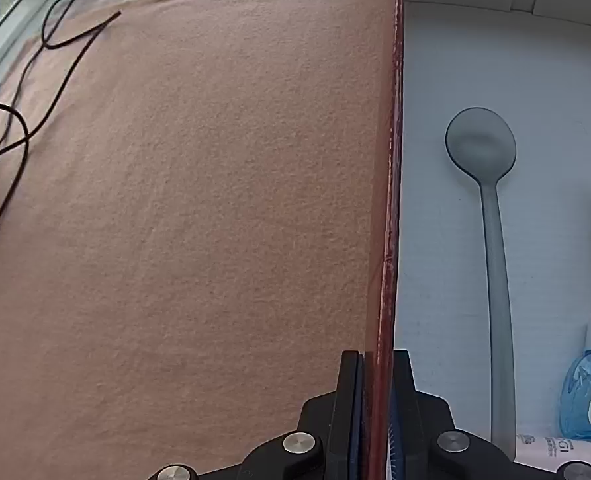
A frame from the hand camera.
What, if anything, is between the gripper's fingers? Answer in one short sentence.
A thin, shiny dark red strip or edge is between the gripper's fingers.
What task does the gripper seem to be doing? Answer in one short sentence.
It seems to be gripping or handling a shiny reddish edge beside a brown surface, but the exact task is unclear.
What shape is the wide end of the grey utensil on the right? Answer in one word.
Round
I'd like the distance from the camera to pixel (372,58). [cm]
~23.1 centimeters
is the camera less than 10 centimeters away from the grey spoon located at (491,229)
True or false?
false
How far does the camera sit from pixel (368,186), in cm?
~19.7 centimeters
